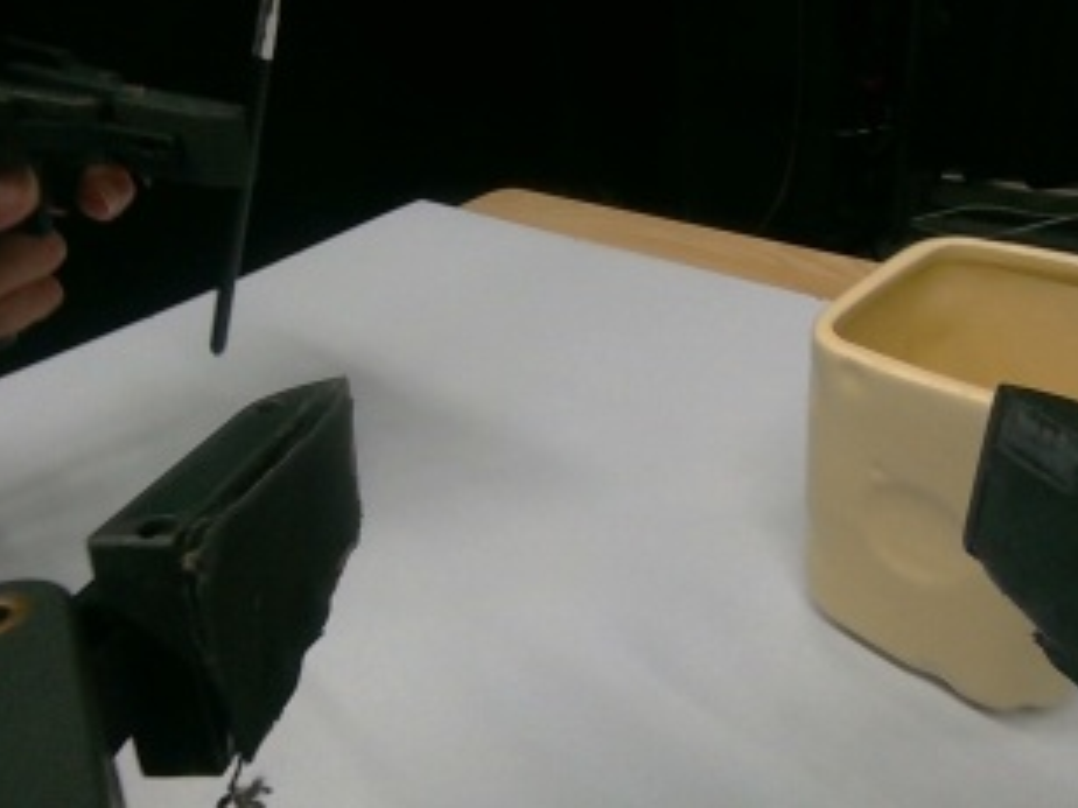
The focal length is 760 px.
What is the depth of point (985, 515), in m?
0.09
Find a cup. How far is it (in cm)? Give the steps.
Pixel: (978, 313)
Edge pixels: (882, 648), (1052, 253)
Size in the image = sqrt((1052 - 882)^2 + (648 - 253)^2) = 430 px
Actual size: about 12.9 cm
Distance = focal length * actual size / size in the image = 760 * 12.9 / 430 = 22.8 cm
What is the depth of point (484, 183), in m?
1.59
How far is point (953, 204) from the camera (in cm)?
198.1
